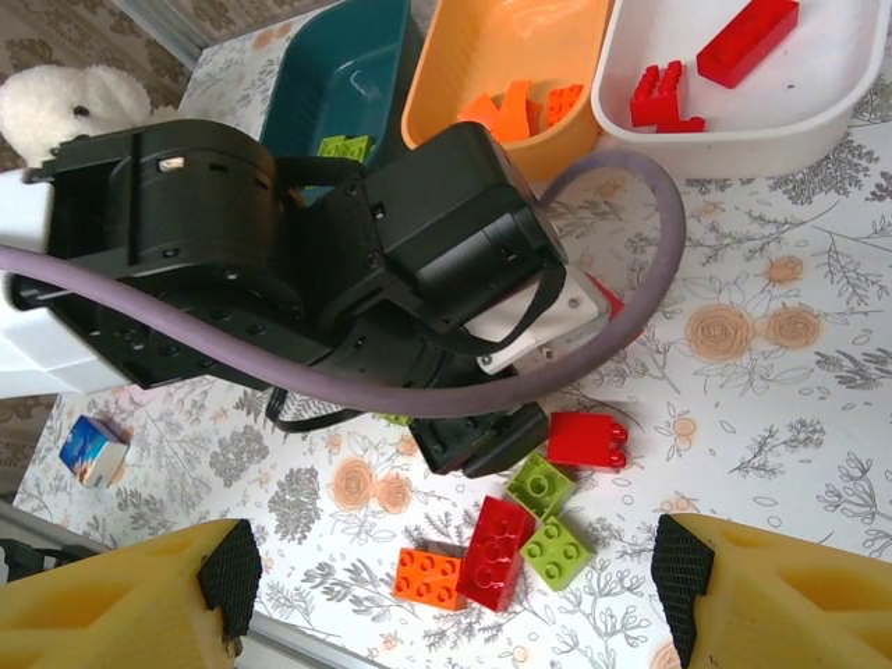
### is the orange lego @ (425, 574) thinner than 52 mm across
yes

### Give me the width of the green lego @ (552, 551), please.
Around 33 mm, I'd say.

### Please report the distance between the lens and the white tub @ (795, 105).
372 mm or so.

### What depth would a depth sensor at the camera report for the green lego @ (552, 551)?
Looks like 330 mm.

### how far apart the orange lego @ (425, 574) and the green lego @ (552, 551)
They're about 89 mm apart.

